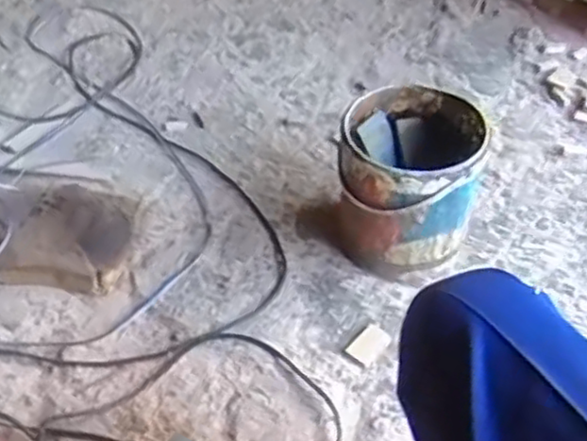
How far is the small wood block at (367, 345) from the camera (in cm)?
90.5
